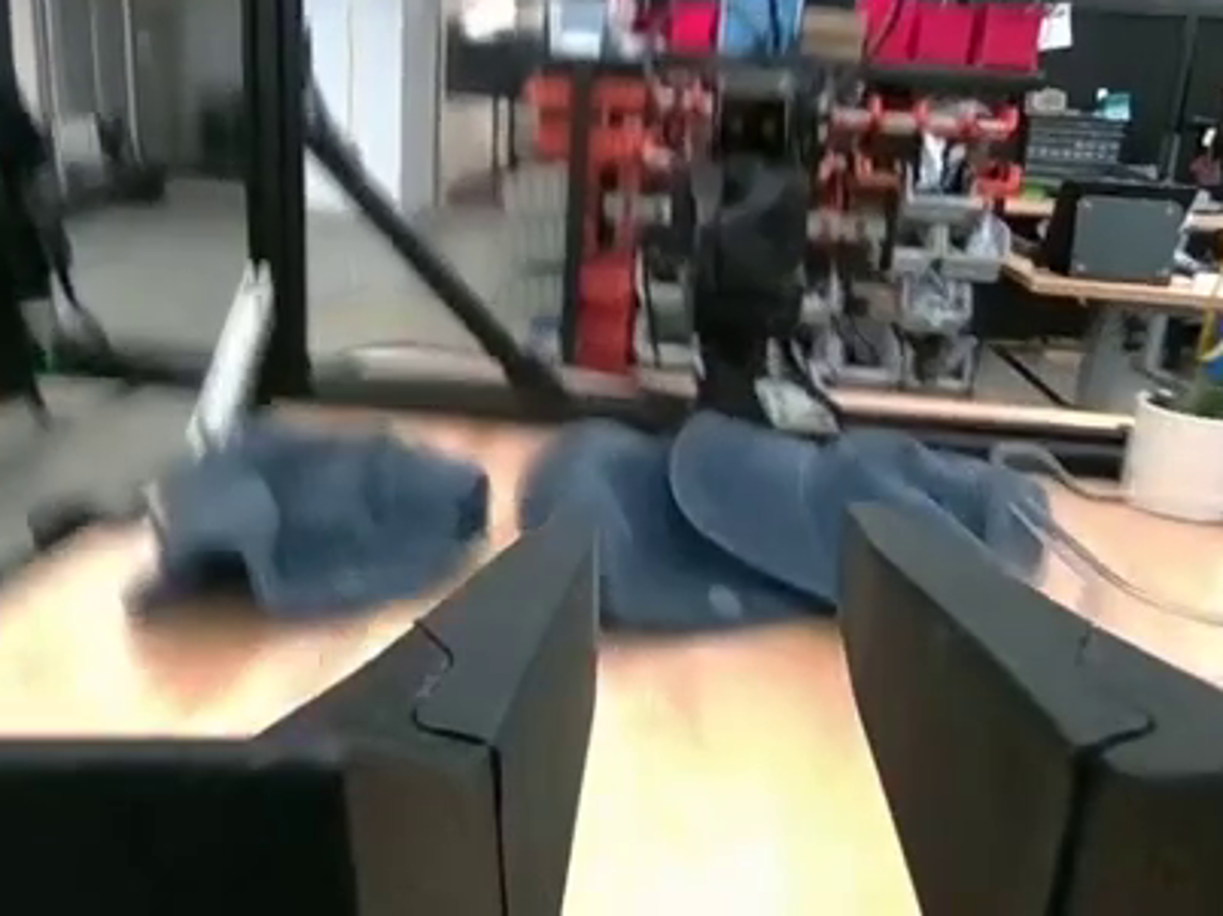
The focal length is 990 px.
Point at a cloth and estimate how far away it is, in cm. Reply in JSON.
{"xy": [324, 518], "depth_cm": 52.0}
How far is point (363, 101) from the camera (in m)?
5.00
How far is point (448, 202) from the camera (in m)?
5.01
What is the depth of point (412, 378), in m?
0.81
